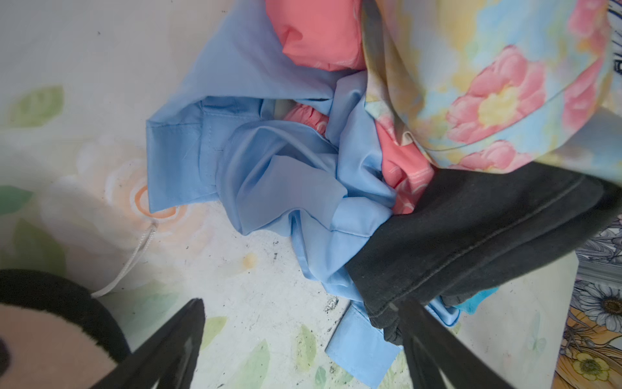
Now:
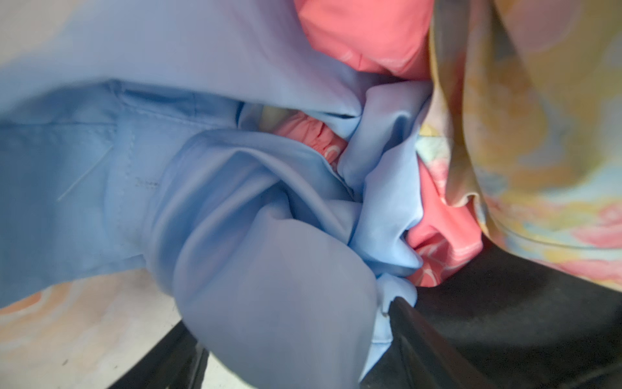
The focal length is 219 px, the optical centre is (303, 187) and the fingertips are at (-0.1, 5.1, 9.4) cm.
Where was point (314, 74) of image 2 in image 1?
[299, 78]
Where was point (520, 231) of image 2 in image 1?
[431, 147]
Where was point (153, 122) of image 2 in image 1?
[218, 118]
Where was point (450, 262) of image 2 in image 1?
[412, 187]
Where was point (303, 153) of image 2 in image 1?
[301, 129]
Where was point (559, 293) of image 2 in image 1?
[474, 187]
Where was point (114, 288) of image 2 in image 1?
[205, 211]
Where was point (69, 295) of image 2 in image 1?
[187, 212]
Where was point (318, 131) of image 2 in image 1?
[309, 113]
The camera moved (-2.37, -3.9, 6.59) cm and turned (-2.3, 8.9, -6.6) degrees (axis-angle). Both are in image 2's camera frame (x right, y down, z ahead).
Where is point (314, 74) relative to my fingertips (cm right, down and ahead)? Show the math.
Same point in image 1: (299, 78)
Lens distortion: small
Corrected for the turn = (299, 78) rotated by (2.3, -8.9, 6.6) degrees = (278, 64)
Disparity in x = 278 - 314 = -36 px
Pixels from centre = 278 - 303 = -25 px
Depth = (focal length × move right - pixels from centre × move ahead) / disparity = (219 × (-2.37) - (-25) × 6.59) / (-36) = (-519.03 - (-164.75)) / (-36) = -354.28 / (-36) = 9.8 cm
Right of the camera ≈ 0.5 cm
Down from the camera ≈ -4.8 cm
Offset = (right, down, depth) - fingertips = (0.5, -4.8, 9.8) - (-0.1, 5.1, 9.4) = (0.6, -9.9, 0.4) cm
If I closed now, would that point be between the fingertips? no
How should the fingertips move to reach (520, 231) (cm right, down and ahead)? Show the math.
Same point in image 1: (431, 147)
Lens distortion: small
Corrected for the turn = (431, 147) rotated by (2.3, -8.9, 6.6) degrees = (393, 153)
Disparity in x = 393 - 520 = -127 px
Pixels from centre = 393 - 303 = 90 px
Depth = (focal length × move right - pixels from centre × move ahead) / disparity = (219 × (-2.37) - 90 × 6.59) / (-127) = (-519.03 - 593.1) / (-127) = -1112.13 / (-127) = 8.8 cm
Right of the camera = (x - centre x) × depth / focal length = (520 - 303) × 8.8 / 219 = 8.7 cm
Down from the camera = (y - centre y) × depth / focal length = (231 - 187) × 8.8 / 219 = 1.8 cm
Offset = (right, down, depth) - fingertips = (8.7, 1.8, 8.8) - (-0.1, 5.1, 9.4) = (8.8, -3.3, -0.6) cm
If I closed now, would that point be between the fingertips? no
